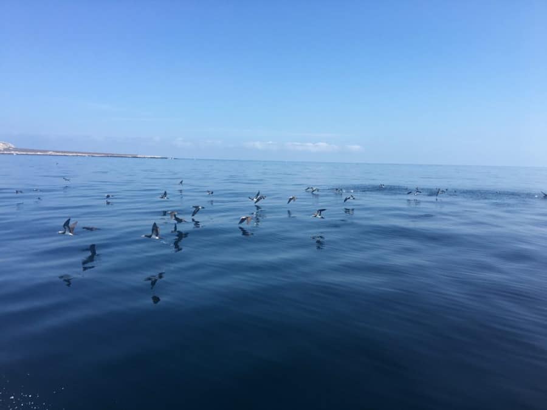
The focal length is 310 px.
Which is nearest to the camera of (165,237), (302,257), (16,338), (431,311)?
(16,338)

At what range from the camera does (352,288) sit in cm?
1288

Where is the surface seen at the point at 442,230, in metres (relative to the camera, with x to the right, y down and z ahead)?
(13.04, 1.97, 24.14)

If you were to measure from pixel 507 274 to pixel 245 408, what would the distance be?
1448 centimetres

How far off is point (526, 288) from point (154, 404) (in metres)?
14.8

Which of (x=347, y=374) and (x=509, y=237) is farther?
(x=509, y=237)

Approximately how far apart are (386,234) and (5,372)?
21.1m

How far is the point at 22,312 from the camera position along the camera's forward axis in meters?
10.5

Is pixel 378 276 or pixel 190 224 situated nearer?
pixel 378 276

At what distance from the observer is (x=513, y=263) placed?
16.6 meters

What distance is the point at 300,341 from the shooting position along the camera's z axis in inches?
358

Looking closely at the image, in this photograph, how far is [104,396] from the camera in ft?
22.7

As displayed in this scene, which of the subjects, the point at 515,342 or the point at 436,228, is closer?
the point at 515,342

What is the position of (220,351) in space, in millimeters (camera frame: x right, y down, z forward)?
(-1465, 4034, 8602)

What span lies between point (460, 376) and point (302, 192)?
138 ft

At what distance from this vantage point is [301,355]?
8469mm

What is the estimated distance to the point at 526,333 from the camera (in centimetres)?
974

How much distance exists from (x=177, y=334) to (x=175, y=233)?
43.9ft

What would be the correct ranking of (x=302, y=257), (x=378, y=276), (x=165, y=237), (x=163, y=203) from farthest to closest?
1. (x=163, y=203)
2. (x=165, y=237)
3. (x=302, y=257)
4. (x=378, y=276)

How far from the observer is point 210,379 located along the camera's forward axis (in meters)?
7.55

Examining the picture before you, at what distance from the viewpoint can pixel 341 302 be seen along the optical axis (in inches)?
457

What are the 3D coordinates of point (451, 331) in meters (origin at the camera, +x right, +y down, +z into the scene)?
(5.57, 3.97, 9.76)

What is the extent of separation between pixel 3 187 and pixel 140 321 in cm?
5171
